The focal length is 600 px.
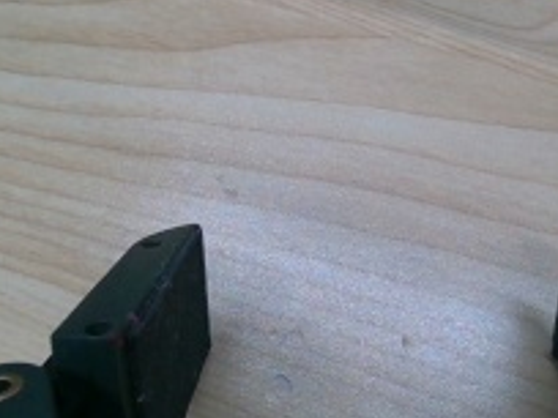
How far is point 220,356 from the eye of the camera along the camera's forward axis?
10.5cm

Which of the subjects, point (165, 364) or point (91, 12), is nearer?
point (165, 364)

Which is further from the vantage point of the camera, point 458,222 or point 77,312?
point 458,222

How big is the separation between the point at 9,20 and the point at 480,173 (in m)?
0.120

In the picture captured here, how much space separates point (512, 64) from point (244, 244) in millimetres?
76

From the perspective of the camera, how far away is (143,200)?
4.88 inches

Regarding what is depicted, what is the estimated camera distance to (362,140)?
0.127m

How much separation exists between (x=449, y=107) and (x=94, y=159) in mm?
78

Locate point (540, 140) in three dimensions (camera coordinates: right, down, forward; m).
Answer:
(0.056, -0.015, 0.124)

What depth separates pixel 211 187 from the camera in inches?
4.90

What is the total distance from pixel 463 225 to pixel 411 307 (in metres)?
0.021

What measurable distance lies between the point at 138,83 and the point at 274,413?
82 mm

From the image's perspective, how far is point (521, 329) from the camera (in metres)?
0.102

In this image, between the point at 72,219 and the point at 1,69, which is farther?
the point at 1,69

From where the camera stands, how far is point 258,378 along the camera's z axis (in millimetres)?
102

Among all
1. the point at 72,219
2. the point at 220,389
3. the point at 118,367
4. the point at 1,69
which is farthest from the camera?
the point at 1,69

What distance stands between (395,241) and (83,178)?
0.216 ft

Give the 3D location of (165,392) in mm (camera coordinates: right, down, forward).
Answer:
(-14, 23, 74)

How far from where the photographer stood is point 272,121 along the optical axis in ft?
0.433

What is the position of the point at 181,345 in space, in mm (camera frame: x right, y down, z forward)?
(-13, 19, 82)

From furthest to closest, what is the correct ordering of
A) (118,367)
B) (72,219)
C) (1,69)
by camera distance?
(1,69) → (72,219) → (118,367)

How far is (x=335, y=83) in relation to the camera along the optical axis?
0.137 meters

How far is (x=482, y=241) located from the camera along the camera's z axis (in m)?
0.112
